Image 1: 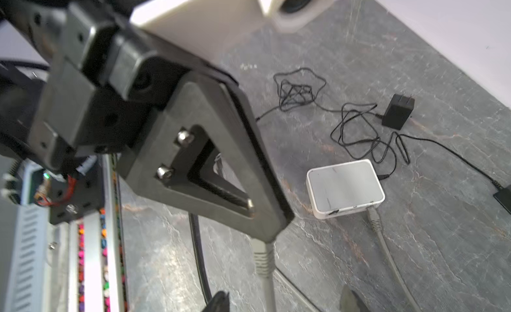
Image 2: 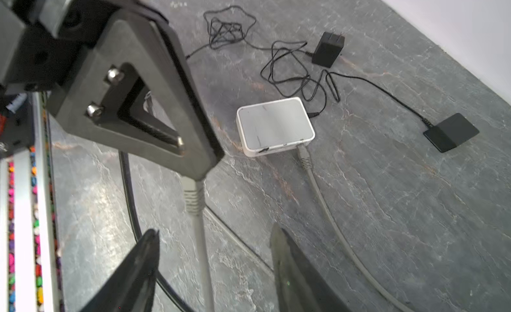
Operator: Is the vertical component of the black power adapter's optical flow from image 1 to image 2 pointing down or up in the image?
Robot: Up.
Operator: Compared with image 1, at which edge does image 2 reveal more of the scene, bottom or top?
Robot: Bottom.
